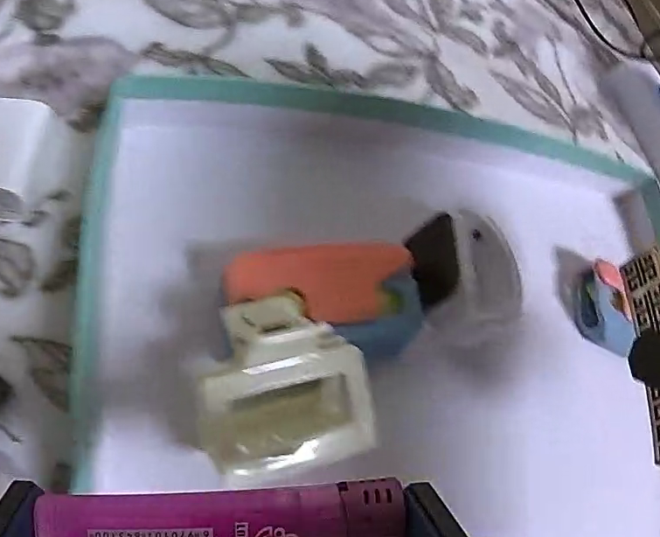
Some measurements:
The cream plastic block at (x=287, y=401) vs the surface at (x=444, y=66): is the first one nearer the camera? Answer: Yes
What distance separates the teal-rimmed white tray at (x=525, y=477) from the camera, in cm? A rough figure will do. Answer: 21
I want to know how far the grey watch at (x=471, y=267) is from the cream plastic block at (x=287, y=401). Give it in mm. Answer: 86
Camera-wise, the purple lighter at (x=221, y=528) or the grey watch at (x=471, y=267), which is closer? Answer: purple lighter
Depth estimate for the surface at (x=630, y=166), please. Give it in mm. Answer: 275
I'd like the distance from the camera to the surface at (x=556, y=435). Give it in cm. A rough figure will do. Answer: 22
